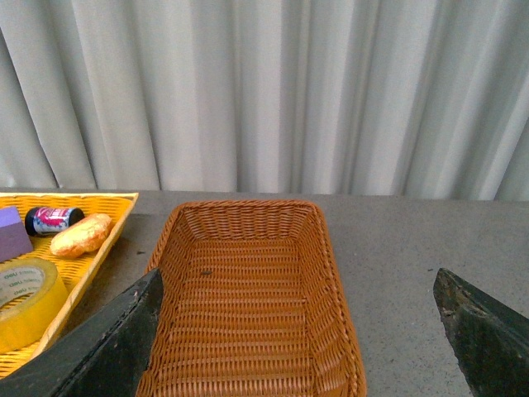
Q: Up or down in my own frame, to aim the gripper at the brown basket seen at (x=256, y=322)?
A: To aim directly at the brown basket seen at (x=256, y=322), the end effector must shift, in its own frame, down.
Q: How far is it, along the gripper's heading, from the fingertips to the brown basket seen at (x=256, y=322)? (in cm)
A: 20.3 cm in the pointing direction.
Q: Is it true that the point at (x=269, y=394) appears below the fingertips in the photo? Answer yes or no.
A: Yes.
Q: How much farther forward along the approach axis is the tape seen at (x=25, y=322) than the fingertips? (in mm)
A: 175 mm along the approach axis.
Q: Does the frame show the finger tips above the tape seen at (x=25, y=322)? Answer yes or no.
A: Yes.
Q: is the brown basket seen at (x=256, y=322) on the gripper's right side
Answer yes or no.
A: no
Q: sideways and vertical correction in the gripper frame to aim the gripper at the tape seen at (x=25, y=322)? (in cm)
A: The sideways and vertical offset from the gripper's axis to the tape seen at (x=25, y=322) is 28.0 cm to the left and 23.3 cm down.
